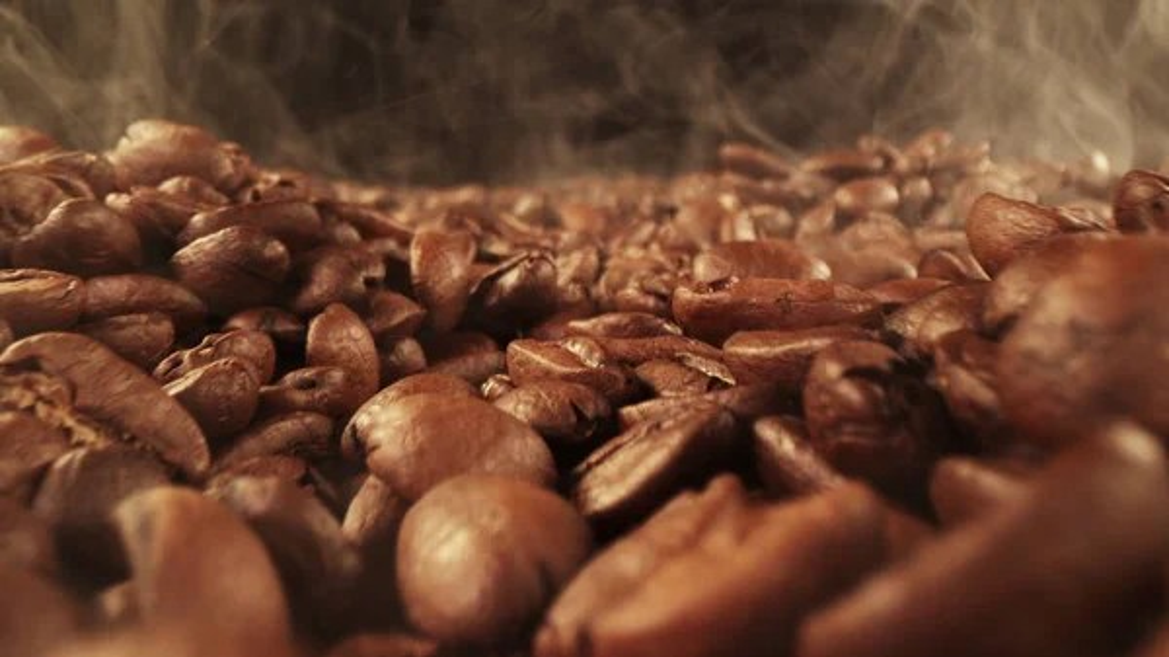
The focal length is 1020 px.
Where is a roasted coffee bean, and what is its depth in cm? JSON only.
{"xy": [445, 443], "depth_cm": 5.2}
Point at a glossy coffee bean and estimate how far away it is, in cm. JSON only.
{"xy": [486, 556], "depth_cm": 4.3}
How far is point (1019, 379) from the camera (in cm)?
3.9
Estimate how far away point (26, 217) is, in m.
0.070
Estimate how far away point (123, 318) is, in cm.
6.7
